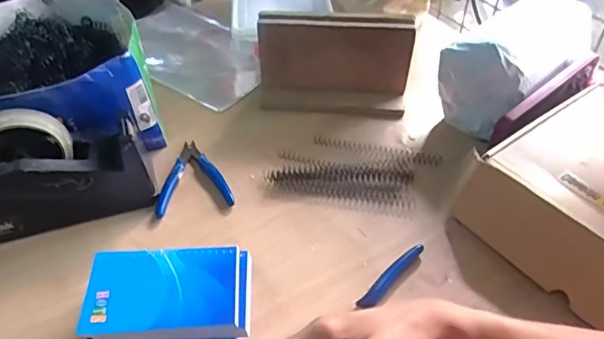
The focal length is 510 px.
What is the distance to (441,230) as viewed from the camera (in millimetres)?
562

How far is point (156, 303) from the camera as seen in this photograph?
443 mm

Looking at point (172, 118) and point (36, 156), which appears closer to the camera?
point (36, 156)

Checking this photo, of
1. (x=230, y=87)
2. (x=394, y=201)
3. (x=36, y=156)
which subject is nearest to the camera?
(x=36, y=156)

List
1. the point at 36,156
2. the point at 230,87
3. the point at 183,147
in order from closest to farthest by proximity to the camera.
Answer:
the point at 36,156 < the point at 183,147 < the point at 230,87

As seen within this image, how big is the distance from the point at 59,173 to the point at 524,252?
0.490 meters

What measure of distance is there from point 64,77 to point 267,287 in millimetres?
356

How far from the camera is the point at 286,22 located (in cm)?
67.3

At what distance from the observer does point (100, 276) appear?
0.460 m

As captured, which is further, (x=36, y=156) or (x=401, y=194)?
(x=401, y=194)

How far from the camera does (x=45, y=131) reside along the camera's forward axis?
1.713ft

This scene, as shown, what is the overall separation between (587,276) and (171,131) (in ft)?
1.684

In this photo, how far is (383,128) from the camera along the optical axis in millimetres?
690

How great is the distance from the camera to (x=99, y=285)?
0.454 meters

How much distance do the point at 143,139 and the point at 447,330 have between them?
1.447 feet

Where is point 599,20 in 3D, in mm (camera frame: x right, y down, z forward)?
(398, -200, 695)

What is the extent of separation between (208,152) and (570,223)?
420mm

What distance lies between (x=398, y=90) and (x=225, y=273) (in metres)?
0.385

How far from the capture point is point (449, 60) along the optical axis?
0.642 m

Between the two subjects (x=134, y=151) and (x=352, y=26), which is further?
(x=352, y=26)

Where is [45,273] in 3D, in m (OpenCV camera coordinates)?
(-0.271, 0.110, 0.523)

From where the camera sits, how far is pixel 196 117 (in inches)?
27.89

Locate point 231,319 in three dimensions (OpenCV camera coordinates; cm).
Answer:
(-6.1, 12.8, 42.8)
